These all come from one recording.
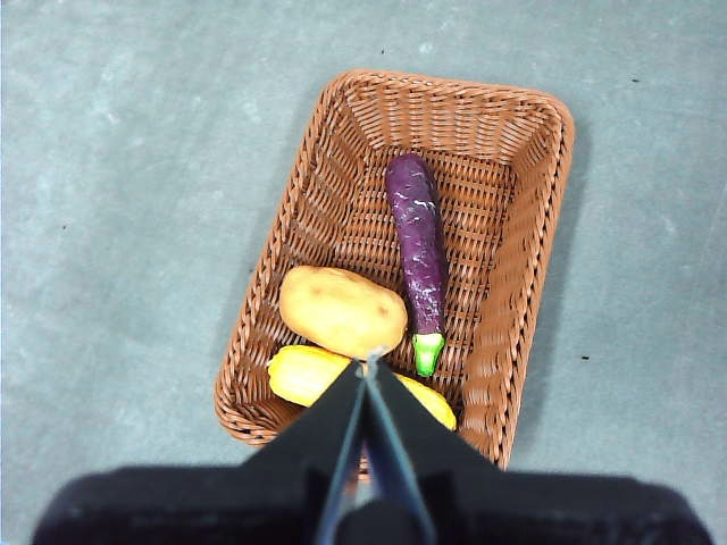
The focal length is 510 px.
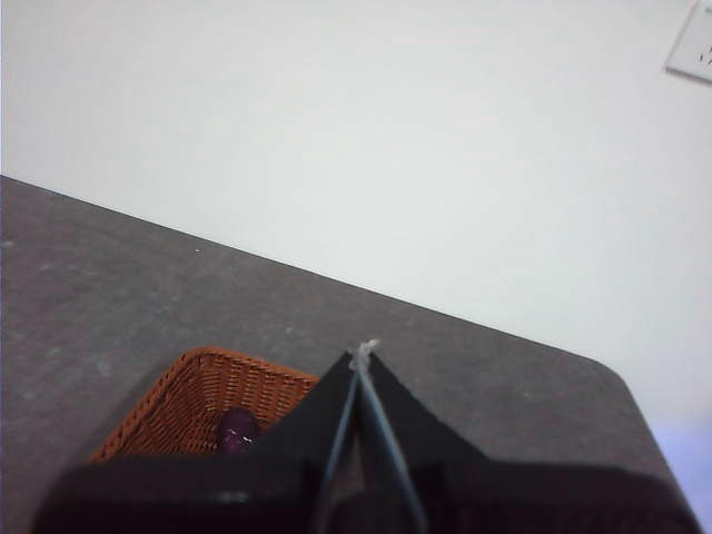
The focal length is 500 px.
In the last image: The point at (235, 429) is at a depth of 45.9 cm.
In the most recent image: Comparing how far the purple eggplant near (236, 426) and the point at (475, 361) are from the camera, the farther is the point at (475, 361).
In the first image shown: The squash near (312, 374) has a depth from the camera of 34.8 cm.
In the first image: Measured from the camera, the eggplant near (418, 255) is 37.1 cm away.
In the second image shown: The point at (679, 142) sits 71.5 cm from the camera.
